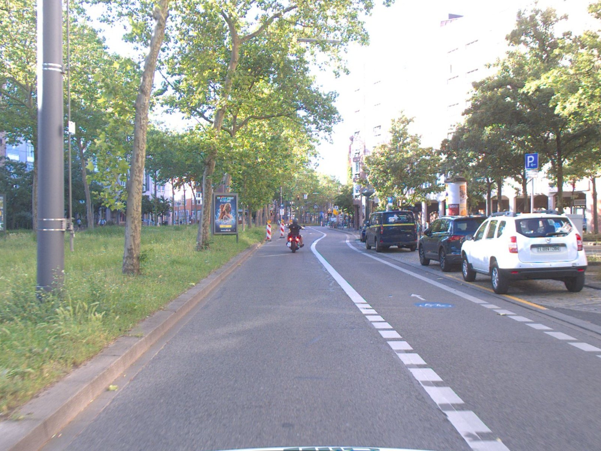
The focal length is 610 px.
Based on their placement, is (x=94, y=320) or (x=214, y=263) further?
(x=214, y=263)

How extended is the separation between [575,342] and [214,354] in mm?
4508

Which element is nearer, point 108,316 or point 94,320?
point 94,320

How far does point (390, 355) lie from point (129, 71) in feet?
30.1

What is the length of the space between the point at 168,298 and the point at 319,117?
945 inches

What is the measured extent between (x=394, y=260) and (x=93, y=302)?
1654 cm

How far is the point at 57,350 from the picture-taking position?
5742 millimetres

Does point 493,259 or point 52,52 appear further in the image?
point 493,259

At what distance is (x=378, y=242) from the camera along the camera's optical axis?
30143 mm

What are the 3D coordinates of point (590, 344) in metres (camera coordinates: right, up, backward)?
(3.65, -1.42, -7.64)

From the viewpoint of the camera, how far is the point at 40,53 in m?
8.31

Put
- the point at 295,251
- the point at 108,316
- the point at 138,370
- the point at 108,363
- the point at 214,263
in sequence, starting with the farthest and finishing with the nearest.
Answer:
the point at 295,251 > the point at 214,263 > the point at 108,316 > the point at 138,370 > the point at 108,363

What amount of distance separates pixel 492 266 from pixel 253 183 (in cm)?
3267

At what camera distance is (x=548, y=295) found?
39.4 feet

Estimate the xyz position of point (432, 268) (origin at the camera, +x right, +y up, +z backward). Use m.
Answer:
(4.16, -1.30, -19.11)

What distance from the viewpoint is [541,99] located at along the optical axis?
18.4 meters

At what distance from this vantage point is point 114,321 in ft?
24.0

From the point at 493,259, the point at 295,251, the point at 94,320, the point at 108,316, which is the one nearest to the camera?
the point at 94,320

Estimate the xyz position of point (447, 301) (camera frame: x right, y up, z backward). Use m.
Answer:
(2.77, -1.37, -11.46)

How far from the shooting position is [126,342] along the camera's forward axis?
676 centimetres

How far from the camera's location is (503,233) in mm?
12888

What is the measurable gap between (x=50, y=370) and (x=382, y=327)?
4.75 metres

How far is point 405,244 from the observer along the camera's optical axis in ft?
99.6
